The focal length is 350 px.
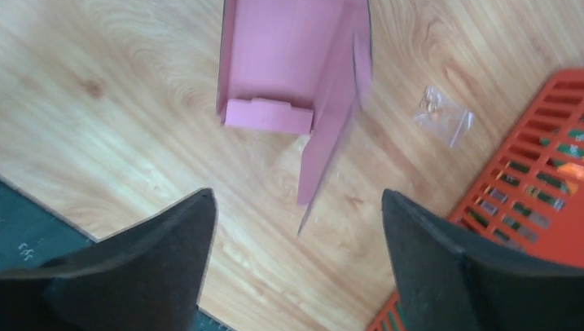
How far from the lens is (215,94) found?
12.14 inches

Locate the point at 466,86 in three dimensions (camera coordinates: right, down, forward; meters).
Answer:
(0.172, -0.078, 0.337)

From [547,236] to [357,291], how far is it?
0.690ft

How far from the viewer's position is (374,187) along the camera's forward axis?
0.363 metres

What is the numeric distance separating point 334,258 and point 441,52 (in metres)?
0.239

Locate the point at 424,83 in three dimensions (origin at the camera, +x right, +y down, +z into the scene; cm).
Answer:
(12.8, -7.9, 33.0)

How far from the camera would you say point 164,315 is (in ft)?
0.310

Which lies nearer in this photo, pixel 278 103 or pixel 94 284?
pixel 94 284

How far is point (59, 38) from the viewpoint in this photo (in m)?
0.276

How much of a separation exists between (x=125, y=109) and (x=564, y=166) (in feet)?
1.251

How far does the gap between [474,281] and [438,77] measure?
0.300m

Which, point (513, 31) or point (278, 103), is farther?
point (513, 31)

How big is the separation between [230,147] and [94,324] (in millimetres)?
267

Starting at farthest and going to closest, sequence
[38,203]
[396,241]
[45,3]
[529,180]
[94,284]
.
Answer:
[38,203], [529,180], [45,3], [396,241], [94,284]

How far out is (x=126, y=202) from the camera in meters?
0.332

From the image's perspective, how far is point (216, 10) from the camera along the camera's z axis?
0.932 feet

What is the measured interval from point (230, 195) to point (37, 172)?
0.555 ft

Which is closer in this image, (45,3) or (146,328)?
(146,328)

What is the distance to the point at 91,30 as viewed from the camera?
277 mm

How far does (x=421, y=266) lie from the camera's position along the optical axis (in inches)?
4.00

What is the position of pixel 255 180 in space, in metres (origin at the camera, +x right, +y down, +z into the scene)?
(-0.035, 0.015, 0.343)

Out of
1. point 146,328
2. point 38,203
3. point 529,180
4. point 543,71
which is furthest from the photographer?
point 543,71

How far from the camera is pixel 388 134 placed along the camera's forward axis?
0.344m
